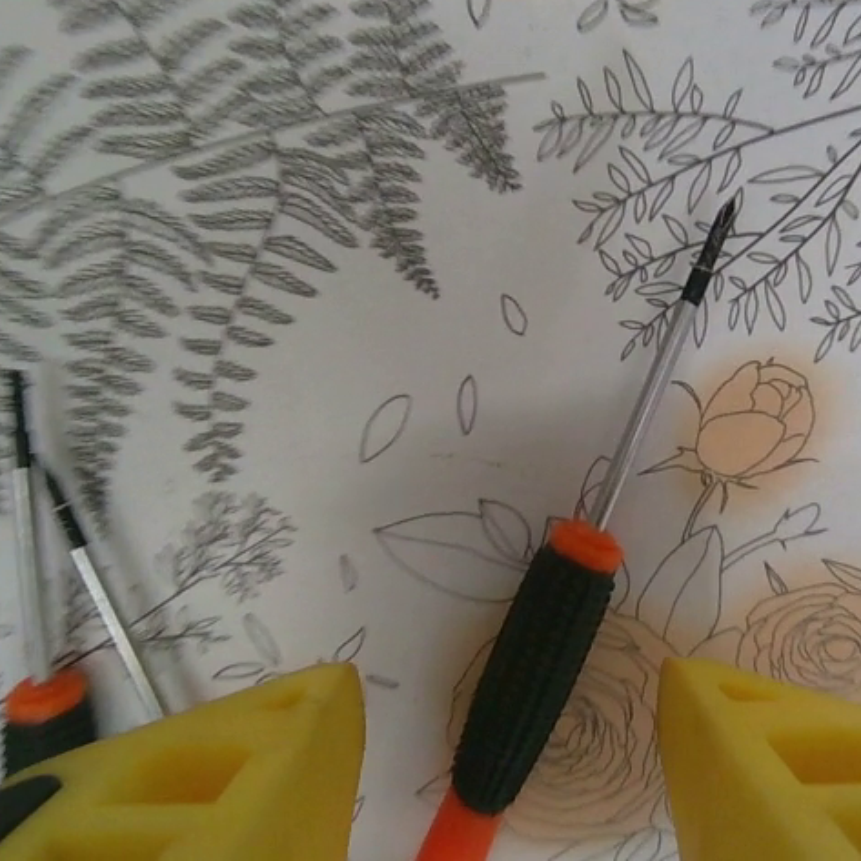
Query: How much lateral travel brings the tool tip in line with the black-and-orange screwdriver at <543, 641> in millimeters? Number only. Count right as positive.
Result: 5
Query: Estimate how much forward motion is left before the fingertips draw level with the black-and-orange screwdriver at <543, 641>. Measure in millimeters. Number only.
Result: 11
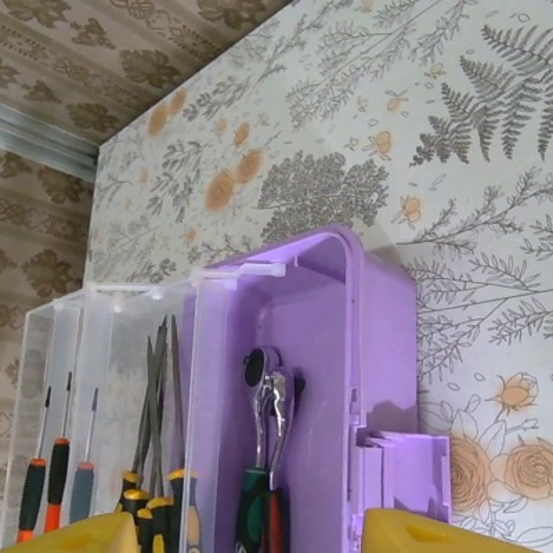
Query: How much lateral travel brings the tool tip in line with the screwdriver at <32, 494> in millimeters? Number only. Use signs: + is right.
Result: -154
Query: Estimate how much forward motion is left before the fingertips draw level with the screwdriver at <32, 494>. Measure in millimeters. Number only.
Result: 238
